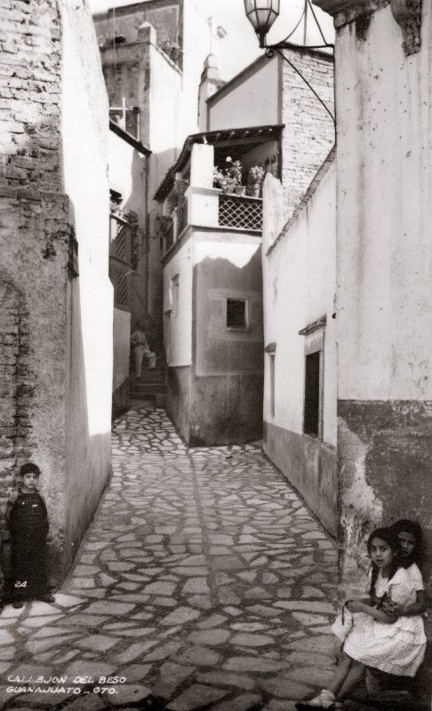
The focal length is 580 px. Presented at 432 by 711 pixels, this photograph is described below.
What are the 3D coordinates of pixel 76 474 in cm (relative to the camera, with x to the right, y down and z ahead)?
(-153, 130, 636)

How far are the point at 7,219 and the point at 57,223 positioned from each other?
44 centimetres

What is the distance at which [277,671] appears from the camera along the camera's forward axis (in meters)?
3.94

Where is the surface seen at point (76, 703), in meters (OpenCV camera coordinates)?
(-0.86, 2.13, 3.55)

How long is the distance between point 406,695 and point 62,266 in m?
4.32

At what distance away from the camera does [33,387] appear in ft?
17.5

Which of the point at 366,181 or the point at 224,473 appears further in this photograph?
the point at 224,473

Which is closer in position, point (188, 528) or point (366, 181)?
point (366, 181)

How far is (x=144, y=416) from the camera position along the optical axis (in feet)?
54.0

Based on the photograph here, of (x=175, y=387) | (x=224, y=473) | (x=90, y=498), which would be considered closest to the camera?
(x=90, y=498)

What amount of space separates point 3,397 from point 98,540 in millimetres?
2704

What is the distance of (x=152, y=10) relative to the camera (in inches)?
1041

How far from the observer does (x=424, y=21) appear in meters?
3.71

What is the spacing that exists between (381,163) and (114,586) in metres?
4.47

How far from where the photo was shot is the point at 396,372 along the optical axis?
381 cm

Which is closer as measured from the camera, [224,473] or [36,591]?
[36,591]

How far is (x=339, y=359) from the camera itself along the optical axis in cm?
413

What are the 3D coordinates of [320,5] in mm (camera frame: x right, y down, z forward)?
(760, -2544, 4219)

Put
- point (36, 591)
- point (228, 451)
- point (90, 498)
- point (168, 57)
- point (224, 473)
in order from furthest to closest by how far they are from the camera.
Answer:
point (168, 57), point (228, 451), point (224, 473), point (90, 498), point (36, 591)

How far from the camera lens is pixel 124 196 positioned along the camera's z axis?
21.8 metres

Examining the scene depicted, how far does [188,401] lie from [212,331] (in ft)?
6.12

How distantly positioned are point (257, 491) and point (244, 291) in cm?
634

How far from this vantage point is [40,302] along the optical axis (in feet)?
17.6
